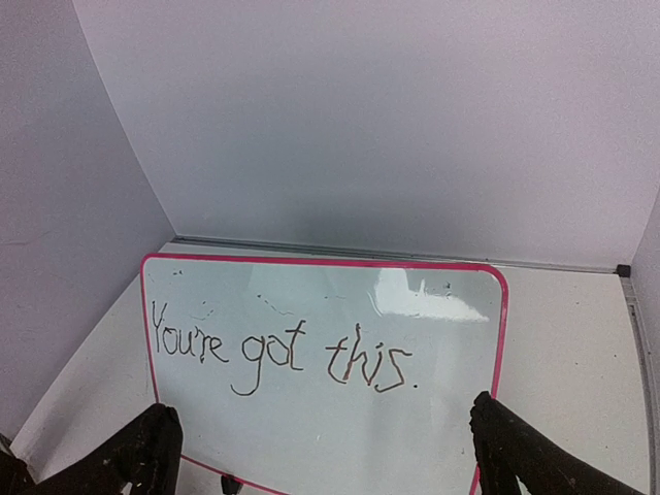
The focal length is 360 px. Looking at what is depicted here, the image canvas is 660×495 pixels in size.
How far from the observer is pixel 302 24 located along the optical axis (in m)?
0.480

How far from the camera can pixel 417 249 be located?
70.9cm

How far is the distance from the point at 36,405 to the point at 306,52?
0.936 m

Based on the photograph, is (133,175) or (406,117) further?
(133,175)

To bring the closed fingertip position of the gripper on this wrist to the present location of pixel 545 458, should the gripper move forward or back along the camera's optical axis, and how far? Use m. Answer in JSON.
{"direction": "back", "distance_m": 0.037}

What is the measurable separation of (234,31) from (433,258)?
0.580 meters

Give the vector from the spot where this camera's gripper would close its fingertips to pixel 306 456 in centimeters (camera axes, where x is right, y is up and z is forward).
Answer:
(-2.1, -18.5, 26.0)

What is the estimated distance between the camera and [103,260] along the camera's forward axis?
800 millimetres

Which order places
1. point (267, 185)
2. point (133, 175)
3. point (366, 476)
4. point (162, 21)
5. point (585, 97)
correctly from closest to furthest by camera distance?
point (366, 476) → point (585, 97) → point (162, 21) → point (267, 185) → point (133, 175)

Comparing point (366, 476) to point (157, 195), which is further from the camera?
point (157, 195)

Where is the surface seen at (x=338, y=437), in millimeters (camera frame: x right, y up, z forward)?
(16, -200, 338)

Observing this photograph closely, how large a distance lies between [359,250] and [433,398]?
1.634 ft

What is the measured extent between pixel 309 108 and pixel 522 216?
42.2 centimetres

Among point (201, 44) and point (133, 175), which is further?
point (133, 175)

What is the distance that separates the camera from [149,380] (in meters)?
0.590

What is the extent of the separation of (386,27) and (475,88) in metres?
0.158

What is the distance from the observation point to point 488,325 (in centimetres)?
27.7

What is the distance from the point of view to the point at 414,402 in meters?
0.306

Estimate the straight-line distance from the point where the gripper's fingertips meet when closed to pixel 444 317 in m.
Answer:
0.223

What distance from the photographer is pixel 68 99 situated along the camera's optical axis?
646 millimetres

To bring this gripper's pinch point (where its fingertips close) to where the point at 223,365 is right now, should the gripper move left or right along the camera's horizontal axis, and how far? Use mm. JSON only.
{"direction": "left", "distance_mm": 119}

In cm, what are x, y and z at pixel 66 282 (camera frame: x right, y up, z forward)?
(-61.7, -8.2, 69.6)

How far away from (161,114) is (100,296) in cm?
48.4

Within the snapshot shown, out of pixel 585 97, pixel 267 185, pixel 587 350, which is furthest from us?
pixel 267 185

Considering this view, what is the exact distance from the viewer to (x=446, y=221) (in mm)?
639

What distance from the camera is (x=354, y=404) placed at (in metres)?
0.329

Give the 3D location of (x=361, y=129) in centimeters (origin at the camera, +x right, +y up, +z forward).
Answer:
(6.5, 20.2, 58.1)
